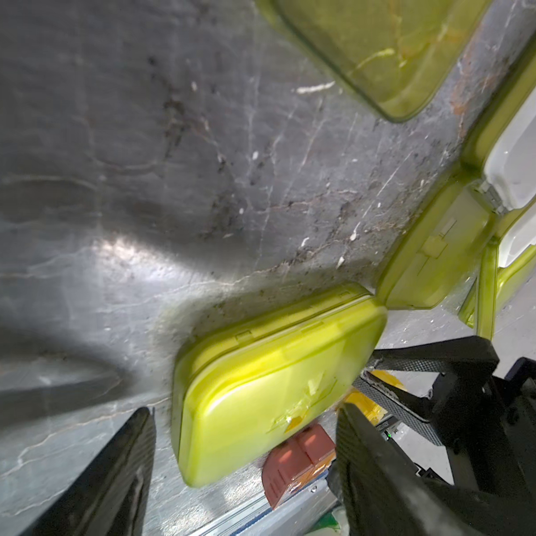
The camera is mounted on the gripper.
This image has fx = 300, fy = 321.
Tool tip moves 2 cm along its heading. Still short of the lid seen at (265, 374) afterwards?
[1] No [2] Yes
1
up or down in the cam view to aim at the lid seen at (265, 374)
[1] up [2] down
1
